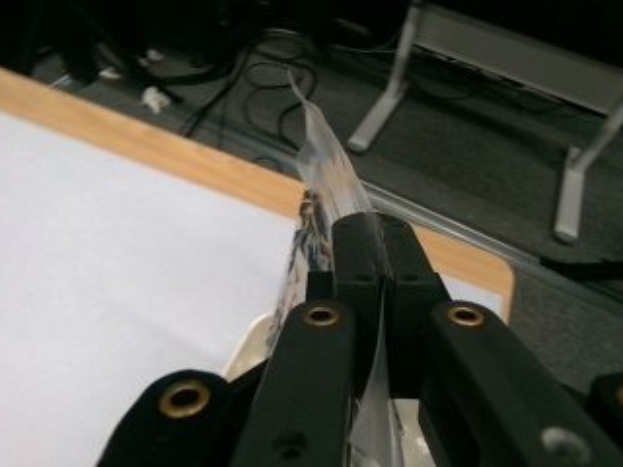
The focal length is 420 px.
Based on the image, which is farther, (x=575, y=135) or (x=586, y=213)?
(x=575, y=135)

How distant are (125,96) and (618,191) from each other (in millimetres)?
1789

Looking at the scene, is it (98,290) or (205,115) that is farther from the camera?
(205,115)

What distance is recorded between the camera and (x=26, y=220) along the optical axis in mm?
417

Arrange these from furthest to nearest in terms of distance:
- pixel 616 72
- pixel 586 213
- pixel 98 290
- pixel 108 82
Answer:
pixel 108 82 > pixel 586 213 > pixel 616 72 > pixel 98 290

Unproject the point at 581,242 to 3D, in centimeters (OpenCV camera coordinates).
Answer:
(85.7, 2.8, 130.0)

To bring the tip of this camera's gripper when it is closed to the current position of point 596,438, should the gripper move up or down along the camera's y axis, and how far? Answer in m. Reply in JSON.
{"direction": "down", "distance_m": 0.017}

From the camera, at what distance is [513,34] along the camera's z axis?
1.31 meters

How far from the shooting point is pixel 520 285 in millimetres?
1178

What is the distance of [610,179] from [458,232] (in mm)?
708

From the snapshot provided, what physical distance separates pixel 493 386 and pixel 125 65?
1.68 meters

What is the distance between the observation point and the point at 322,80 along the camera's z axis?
66.36 inches

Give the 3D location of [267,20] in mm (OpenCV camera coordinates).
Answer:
(-183, -903, 1794)

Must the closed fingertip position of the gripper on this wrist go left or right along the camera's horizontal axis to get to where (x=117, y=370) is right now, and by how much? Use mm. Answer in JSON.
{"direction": "left", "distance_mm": 166}

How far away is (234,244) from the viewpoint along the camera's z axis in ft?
1.38

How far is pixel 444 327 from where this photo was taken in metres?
0.07

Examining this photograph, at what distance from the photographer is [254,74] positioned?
5.471 feet

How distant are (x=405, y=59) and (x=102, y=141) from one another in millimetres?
1257

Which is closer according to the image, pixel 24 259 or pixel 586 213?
pixel 24 259

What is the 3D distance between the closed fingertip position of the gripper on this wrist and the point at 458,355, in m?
0.05

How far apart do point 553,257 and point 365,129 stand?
74.3 centimetres

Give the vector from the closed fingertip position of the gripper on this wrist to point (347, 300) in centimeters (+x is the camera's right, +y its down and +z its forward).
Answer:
(-0.7, 0.7, -3.0)

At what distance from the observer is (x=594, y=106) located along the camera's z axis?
52.69 inches

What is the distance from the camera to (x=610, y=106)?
1314mm

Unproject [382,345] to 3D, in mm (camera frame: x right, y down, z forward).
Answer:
(14, 22, 81)

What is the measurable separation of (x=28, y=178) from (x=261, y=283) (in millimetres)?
273

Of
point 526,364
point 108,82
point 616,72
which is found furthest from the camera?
point 108,82
